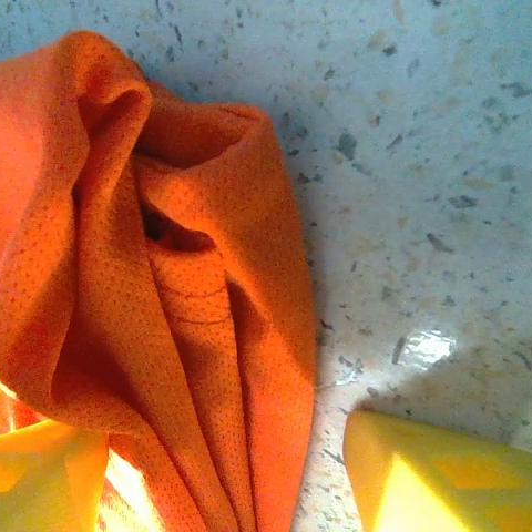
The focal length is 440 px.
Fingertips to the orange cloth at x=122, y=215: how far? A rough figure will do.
0.05 metres.

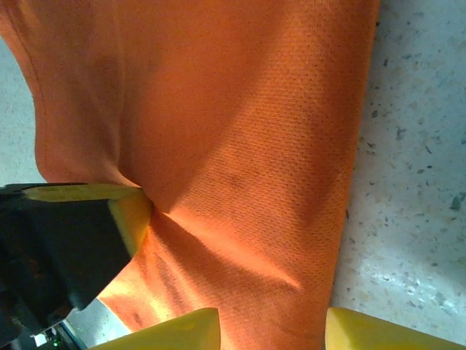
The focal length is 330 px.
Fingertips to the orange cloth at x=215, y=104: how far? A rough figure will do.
0.09 metres.

